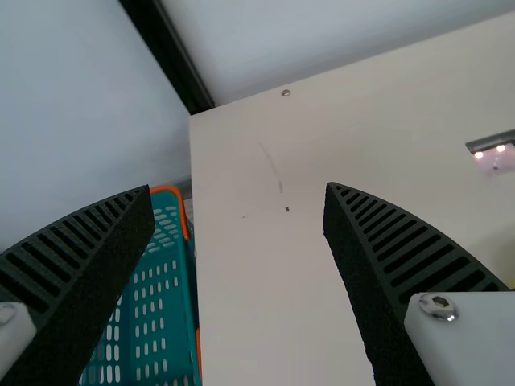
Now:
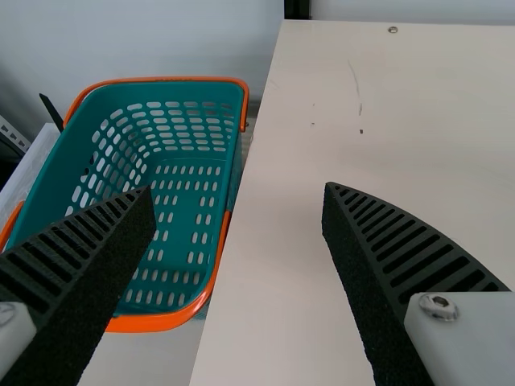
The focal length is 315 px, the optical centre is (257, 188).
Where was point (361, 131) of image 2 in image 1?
[287, 209]
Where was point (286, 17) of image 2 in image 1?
[191, 113]
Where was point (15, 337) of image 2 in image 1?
on the gripper
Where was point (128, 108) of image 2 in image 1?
hidden
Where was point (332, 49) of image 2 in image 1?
[239, 131]
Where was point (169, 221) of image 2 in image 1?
[162, 327]
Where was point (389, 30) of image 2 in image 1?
[283, 94]
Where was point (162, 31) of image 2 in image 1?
[90, 156]
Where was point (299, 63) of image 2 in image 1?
[215, 157]
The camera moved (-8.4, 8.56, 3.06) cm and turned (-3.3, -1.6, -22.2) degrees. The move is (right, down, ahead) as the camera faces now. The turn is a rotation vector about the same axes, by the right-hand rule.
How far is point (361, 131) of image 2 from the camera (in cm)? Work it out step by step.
In image 1: (287, 209)
Lens distortion: small
With the camera's turn undone = (287, 209) rotated by (3.3, 1.6, 22.2) degrees = (289, 203)
Disparity in x = 289 - 361 = -72 px
Pixels from centre = 289 - 257 = 32 px
Depth = (focal length · move right - pixels from centre · move ahead) / disparity = (315 · (-8.4) - 32 · 3.06) / (-72) = (-2646 - 97.92) / (-72) = -2743.92 / (-72) = 38.1 cm
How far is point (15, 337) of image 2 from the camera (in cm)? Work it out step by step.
In image 1: it moves with the camera, so can't triangulate
Estimated depth ≈ 6.2 cm
